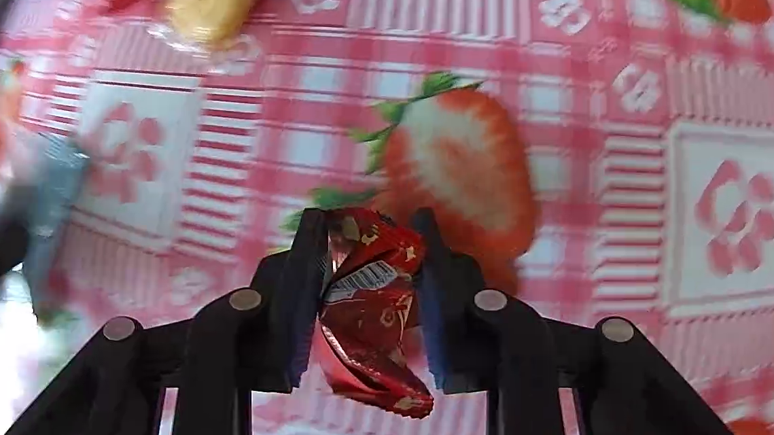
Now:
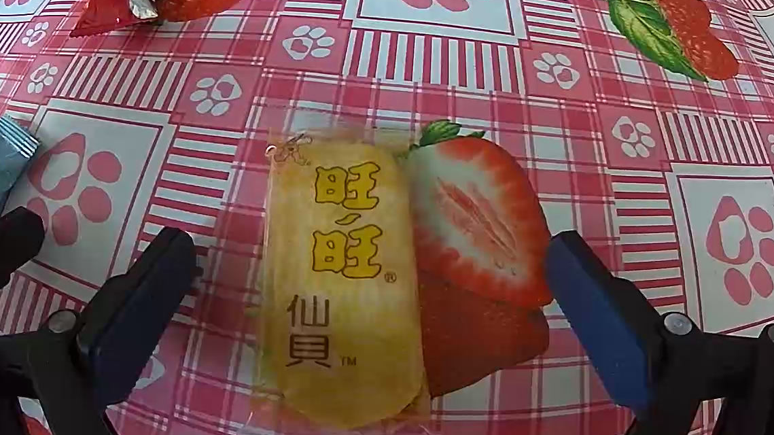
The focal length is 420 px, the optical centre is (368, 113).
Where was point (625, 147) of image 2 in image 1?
[626, 99]
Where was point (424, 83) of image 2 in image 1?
[427, 31]
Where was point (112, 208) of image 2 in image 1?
[160, 167]
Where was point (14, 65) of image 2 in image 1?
[55, 41]
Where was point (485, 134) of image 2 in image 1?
[482, 84]
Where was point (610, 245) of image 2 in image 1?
[593, 203]
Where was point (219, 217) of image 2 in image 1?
[247, 170]
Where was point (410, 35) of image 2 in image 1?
out of view
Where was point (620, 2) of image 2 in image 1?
out of view
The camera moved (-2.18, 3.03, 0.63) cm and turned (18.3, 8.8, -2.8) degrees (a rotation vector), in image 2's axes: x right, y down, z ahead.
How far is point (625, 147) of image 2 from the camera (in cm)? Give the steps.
In image 1: (626, 99)
Lens distortion: too large to triangulate
Estimated depth ≈ 13.2 cm
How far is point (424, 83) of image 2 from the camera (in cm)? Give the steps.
In image 1: (427, 31)
Lens distortion: small
Corrected for the turn = (427, 31) rotated by (-18.3, -8.8, 2.8) degrees = (362, 168)
Parallax in y = 168 − 83 = 85 px
Pixels from centre = 168 − 113 = 55 px
Depth = (focal length × move down − pixels from centre × move ahead) ÷ parallax = (420 × 3.03 − 55 × 0.63) ÷ 85 = (1272.6 − 34.65) ÷ 85 = 1237.95 ÷ 85 = 14.6 cm
